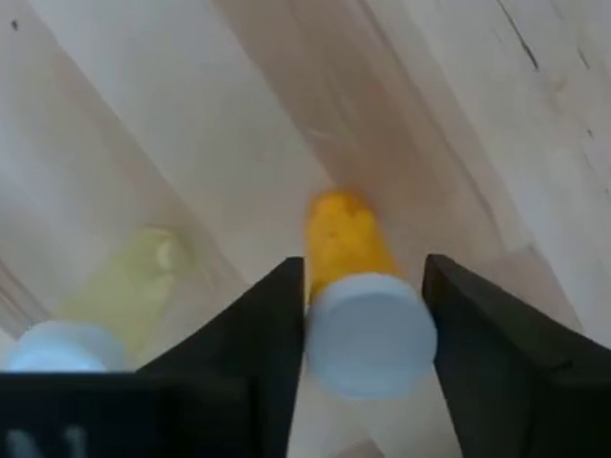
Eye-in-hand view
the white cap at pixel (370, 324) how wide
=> 25 mm.
